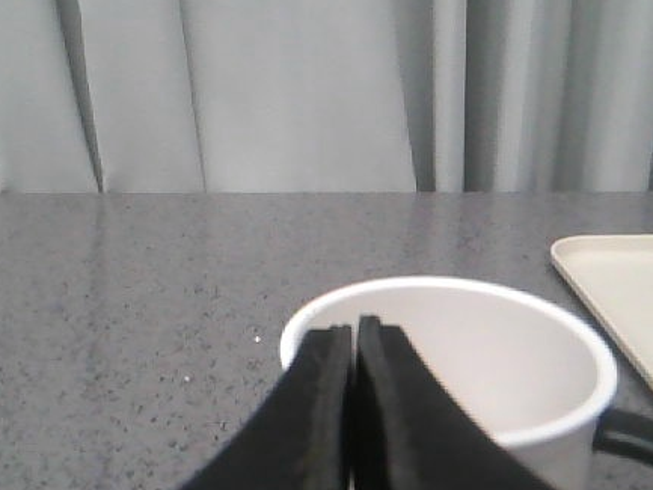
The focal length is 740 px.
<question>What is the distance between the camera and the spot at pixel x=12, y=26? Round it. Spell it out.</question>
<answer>sixty centimetres</answer>
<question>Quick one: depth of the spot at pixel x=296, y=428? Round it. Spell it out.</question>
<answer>nine centimetres</answer>
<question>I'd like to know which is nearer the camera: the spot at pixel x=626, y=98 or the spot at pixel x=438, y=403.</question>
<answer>the spot at pixel x=438, y=403</answer>
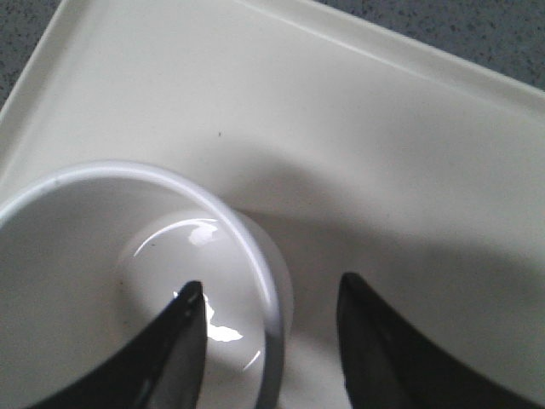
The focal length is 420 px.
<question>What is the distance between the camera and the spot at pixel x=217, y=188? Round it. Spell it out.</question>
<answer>twenty centimetres</answer>
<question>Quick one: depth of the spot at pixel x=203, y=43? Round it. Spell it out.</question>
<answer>twenty-one centimetres</answer>
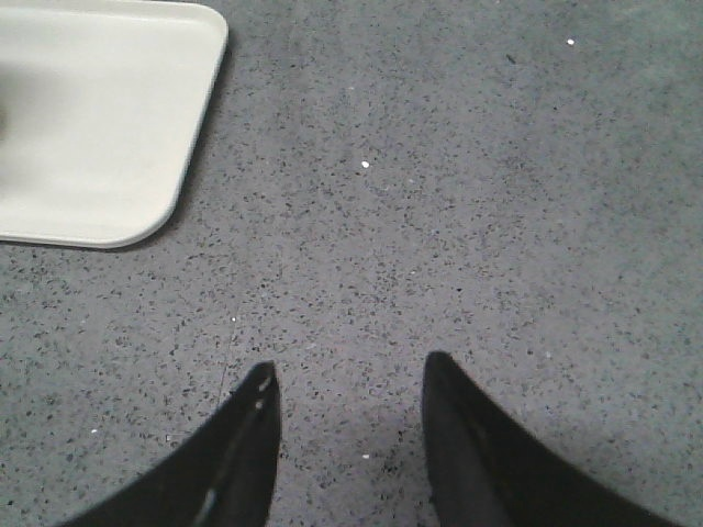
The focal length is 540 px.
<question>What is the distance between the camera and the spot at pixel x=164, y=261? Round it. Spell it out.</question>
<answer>thirty centimetres</answer>
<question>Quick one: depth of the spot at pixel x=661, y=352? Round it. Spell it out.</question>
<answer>twenty-eight centimetres</answer>
